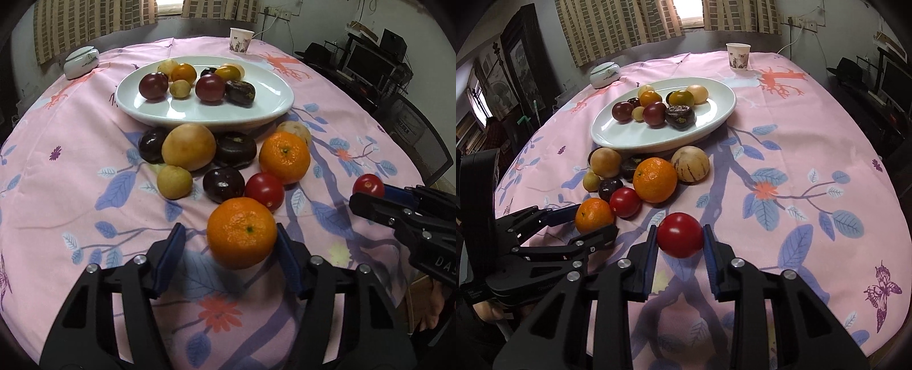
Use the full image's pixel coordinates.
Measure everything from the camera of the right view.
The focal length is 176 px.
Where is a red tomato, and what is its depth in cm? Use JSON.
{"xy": [680, 234], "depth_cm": 10.5}
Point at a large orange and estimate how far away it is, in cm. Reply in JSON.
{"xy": [654, 179], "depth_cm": 16.4}
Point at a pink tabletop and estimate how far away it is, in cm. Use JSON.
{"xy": [783, 136], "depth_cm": 21.0}
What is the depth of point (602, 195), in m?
0.191
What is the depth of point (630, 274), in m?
0.074
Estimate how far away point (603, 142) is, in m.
0.227
